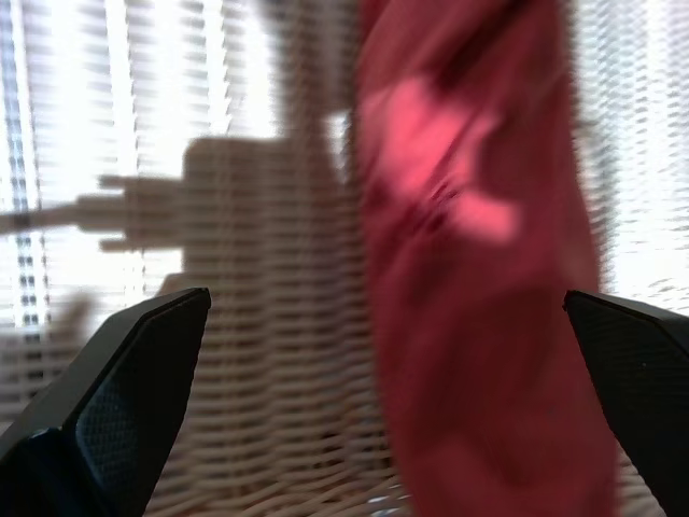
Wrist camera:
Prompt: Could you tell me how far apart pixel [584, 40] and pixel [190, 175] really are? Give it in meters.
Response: around 0.174m

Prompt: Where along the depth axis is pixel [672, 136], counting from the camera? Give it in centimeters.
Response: around 20.5cm

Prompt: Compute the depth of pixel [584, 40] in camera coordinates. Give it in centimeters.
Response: around 17.9cm

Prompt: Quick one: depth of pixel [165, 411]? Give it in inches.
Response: around 3.2in

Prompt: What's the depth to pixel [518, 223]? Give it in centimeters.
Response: around 16.1cm

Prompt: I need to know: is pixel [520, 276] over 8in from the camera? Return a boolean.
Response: false

